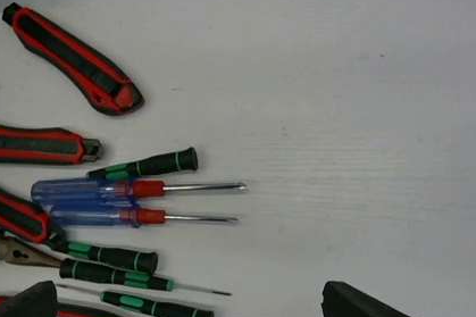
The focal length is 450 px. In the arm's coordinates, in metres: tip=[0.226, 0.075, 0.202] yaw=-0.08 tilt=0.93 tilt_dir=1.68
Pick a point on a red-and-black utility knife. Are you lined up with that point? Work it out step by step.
Red-and-black utility knife: pixel (108, 89)
Going straight down, the gripper lands at: (255, 269)
Gap right in the picture ~ -0.116 m
Gap up in the picture ~ 0.148 m
Picture right, in the arm's axes = (cos(yaw), sin(yaw)) = (cos(-0.08), sin(-0.08)) = (0.997, -0.080)
Picture up, in the arm's axes = (-sin(yaw), cos(yaw)) = (0.080, 0.997)
Move = gap right * picture right + gap up * picture up = -0.116 * (0.997, -0.080) + 0.148 * (0.080, 0.997) = (-0.104, 0.157) m
Target = tip + move = (0.226, 0.075) + (-0.104, 0.157) = (0.122, 0.232) m
Length of the move = sqrt((-0.104)**2 + 0.157**2) = 0.188 m
Lined up (within 0.02 m)? 0.188 >= 0.02, so no
